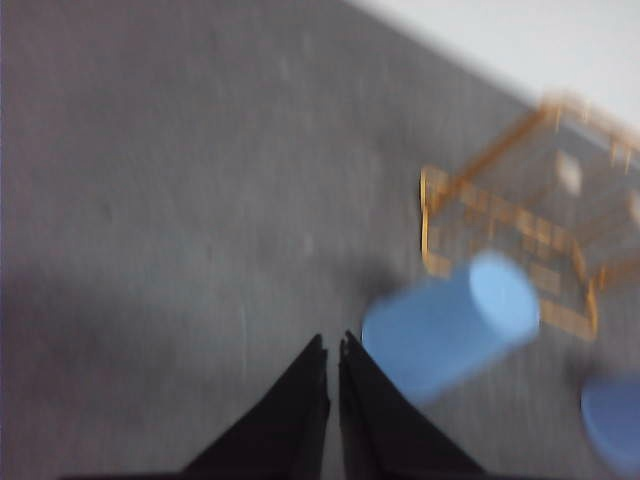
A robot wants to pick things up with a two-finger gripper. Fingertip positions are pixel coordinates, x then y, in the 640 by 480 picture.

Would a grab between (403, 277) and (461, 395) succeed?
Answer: No

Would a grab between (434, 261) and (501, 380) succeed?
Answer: Yes

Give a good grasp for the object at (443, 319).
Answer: [[433, 267], [506, 366]]

